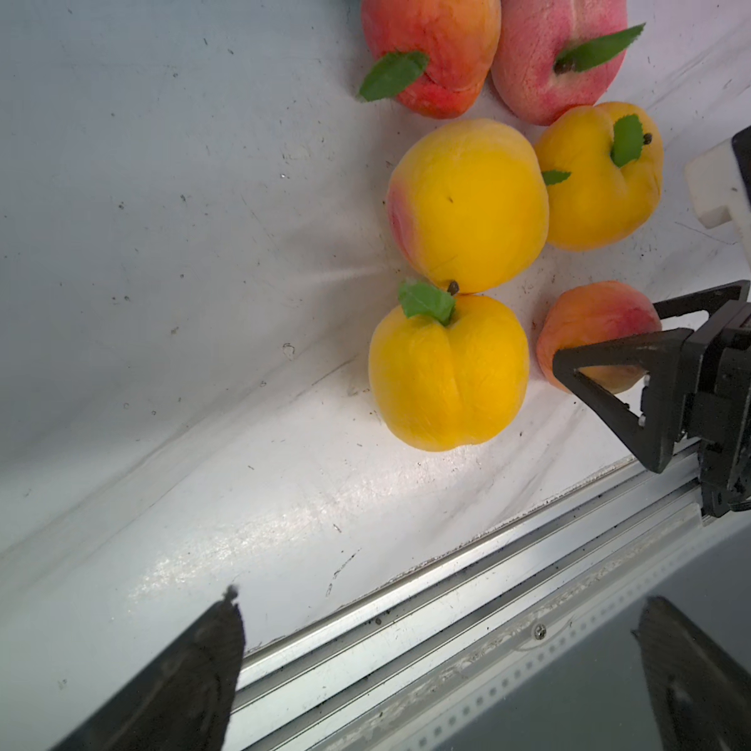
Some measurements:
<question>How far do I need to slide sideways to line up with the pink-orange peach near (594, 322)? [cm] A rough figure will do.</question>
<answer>For the pink-orange peach near (594, 322): 9 cm to the right.</answer>
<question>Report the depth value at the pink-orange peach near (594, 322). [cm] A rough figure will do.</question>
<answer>Its depth is about 23 cm.</answer>
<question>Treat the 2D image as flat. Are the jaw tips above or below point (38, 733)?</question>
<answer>The jaw tips appear above point (38, 733) in the 2D image.</answer>
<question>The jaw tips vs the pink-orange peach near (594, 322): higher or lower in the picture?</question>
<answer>The jaw tips are lower in the picture.</answer>
